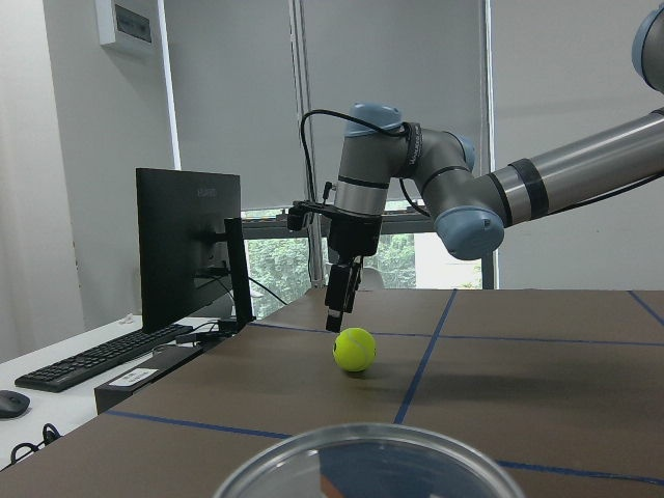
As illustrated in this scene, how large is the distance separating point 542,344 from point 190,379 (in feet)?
1.911

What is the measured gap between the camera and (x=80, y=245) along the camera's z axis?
6.795 feet

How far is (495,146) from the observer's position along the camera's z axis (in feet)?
7.413

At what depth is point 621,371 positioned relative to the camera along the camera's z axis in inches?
27.01

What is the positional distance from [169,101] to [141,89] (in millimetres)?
227

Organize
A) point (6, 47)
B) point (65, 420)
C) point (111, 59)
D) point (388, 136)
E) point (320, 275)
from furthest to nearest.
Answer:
point (111, 59)
point (6, 47)
point (320, 275)
point (65, 420)
point (388, 136)

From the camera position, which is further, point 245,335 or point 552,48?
point 552,48

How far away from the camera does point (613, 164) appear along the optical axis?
1.863 feet

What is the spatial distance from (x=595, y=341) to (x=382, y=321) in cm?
39.0

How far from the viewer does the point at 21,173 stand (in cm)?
206.7

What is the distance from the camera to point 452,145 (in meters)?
0.646

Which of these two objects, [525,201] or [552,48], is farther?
[552,48]

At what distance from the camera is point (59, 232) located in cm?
204.9

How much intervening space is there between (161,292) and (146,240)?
0.367 feet

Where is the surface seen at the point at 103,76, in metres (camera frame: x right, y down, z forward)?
(-1.065, -0.813, 2.237)

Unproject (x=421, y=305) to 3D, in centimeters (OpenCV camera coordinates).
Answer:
(20.5, 12.5, 110.4)

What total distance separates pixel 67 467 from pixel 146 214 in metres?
0.490

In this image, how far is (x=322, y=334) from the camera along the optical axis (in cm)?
94.5

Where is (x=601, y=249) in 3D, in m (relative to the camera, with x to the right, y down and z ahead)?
(1.222, -0.006, 2.185)

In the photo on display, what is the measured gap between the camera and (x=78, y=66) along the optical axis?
210.3 centimetres

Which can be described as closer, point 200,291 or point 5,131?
point 200,291

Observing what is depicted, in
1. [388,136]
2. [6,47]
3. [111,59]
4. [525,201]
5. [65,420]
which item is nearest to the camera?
[525,201]

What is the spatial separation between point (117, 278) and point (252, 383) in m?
1.757
